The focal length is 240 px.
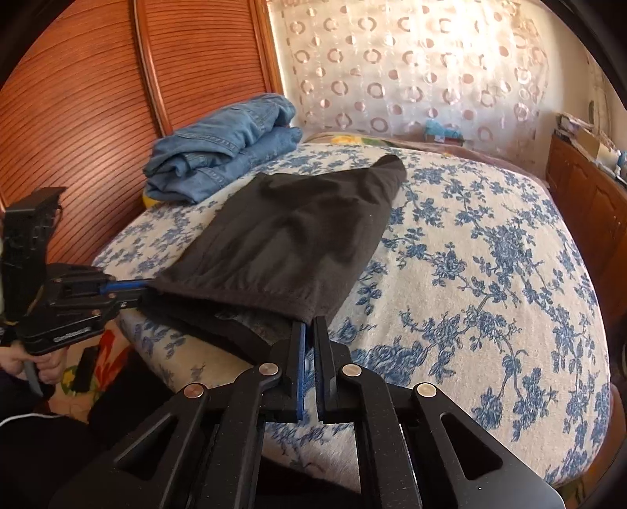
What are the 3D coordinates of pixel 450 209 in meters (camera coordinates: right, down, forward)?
(0.168, -0.058, 0.242)

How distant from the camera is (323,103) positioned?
1.88 metres

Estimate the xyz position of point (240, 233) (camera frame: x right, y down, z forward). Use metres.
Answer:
(-0.068, -0.026, 0.240)

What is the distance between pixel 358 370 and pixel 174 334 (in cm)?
16.2

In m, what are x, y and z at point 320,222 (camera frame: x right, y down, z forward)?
(0.012, -0.032, 0.208)

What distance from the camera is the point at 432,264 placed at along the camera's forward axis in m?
0.19

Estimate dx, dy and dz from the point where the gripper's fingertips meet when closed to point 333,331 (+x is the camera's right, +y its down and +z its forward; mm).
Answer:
(18, 13, 31)

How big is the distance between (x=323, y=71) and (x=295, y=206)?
213.8 cm

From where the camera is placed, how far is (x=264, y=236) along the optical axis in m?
0.22

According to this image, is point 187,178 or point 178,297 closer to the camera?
point 178,297

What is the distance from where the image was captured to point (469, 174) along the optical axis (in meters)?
0.30

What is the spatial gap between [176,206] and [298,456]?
390 mm

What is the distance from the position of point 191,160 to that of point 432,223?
342mm

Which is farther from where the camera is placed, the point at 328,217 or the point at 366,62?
the point at 366,62

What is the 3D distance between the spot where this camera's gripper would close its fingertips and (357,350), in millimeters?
42

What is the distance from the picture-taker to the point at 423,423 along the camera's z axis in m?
0.05

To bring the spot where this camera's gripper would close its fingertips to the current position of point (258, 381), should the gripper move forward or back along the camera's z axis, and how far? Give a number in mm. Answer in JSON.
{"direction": "back", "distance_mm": 59}

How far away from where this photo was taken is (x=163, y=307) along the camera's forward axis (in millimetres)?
182

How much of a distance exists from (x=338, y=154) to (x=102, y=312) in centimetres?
42.1

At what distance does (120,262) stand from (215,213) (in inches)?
6.38

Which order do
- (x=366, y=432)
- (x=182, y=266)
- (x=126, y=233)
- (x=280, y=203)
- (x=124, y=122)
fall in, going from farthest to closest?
(x=124, y=122)
(x=126, y=233)
(x=280, y=203)
(x=182, y=266)
(x=366, y=432)

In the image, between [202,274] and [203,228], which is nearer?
[202,274]

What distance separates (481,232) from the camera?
0.674ft

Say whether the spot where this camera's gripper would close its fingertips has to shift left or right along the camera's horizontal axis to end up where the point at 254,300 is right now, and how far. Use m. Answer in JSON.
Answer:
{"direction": "left", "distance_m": 0.034}

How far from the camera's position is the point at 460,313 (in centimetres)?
14.8

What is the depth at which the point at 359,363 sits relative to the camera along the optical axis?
13.9cm

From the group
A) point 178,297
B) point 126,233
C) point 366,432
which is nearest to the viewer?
point 366,432
